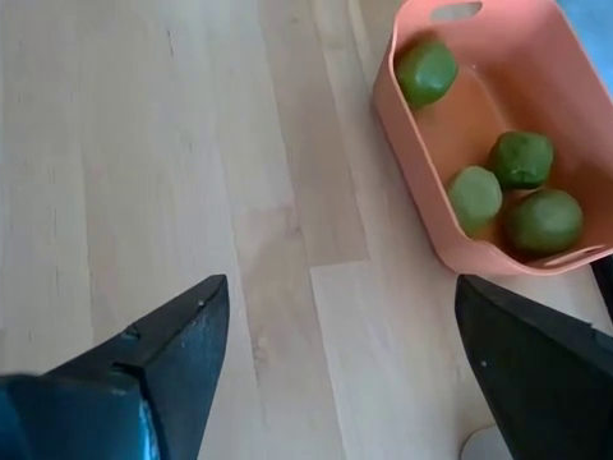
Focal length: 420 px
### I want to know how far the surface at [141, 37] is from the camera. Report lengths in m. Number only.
0.309

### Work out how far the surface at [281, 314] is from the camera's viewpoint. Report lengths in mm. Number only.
271

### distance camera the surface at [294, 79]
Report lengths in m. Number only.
0.329

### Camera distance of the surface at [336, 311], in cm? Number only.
28.1

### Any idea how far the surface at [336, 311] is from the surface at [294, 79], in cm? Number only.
18.3

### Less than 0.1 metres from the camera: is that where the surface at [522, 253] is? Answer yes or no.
no

